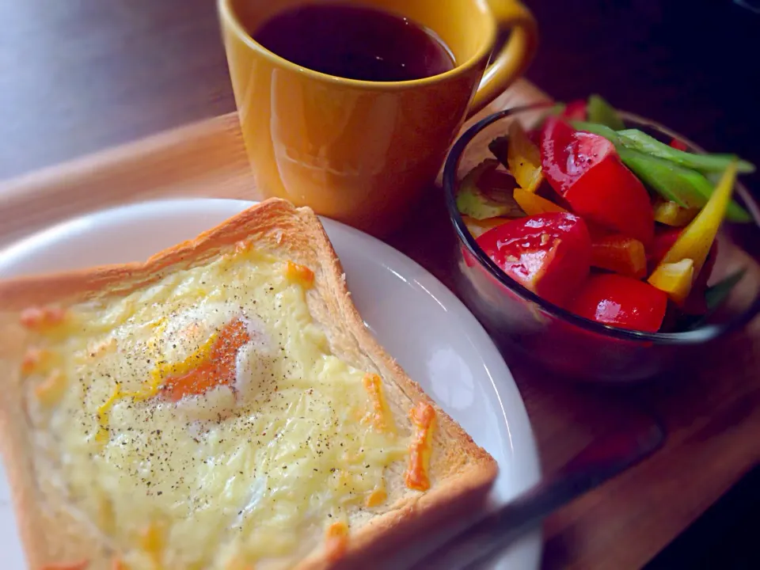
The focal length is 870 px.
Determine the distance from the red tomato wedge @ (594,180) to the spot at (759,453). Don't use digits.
ten centimetres

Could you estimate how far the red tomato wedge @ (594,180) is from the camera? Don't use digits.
twenty-six centimetres

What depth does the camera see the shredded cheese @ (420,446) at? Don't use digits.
twenty-four centimetres

